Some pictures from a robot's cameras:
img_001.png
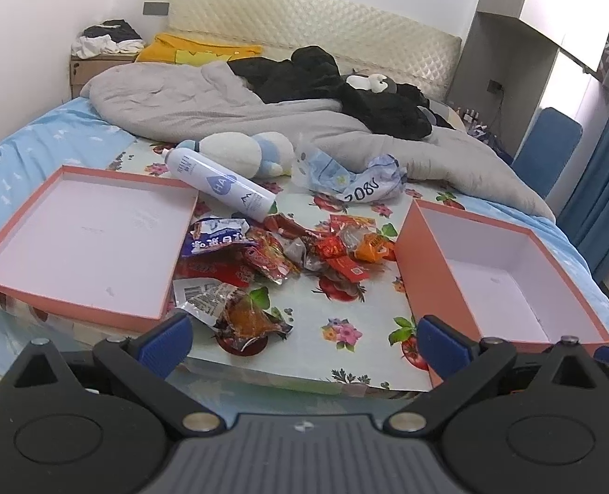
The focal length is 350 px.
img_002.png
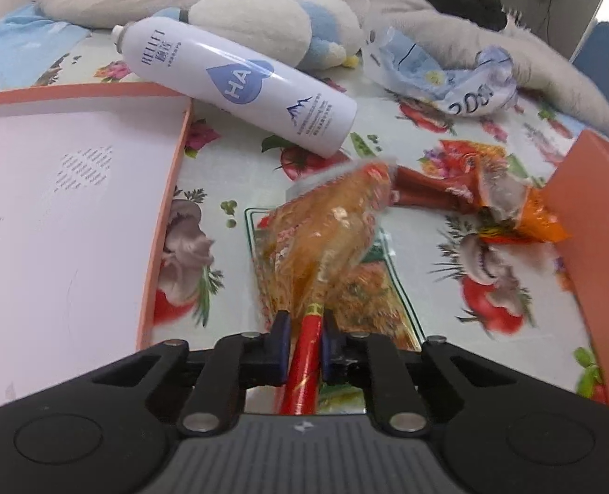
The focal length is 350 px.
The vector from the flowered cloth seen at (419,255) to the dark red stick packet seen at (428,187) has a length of 2.5 inches.
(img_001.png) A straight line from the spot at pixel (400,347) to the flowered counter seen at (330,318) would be 4.4 inches long.
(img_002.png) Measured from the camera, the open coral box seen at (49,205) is 8.6 inches away.
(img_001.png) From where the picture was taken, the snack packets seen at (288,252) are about 21.8 inches away.
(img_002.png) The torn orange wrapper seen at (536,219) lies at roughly 10.7 inches from the camera.
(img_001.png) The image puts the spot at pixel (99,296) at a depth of 16.6 inches.
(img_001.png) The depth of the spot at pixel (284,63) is 48.5 inches.
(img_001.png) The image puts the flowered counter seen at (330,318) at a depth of 19.8 inches.
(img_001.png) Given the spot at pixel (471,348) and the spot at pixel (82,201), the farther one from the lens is the spot at pixel (82,201).
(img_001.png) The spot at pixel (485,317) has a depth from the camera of 22.5 inches.
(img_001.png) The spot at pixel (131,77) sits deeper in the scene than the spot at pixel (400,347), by 22.9 inches.
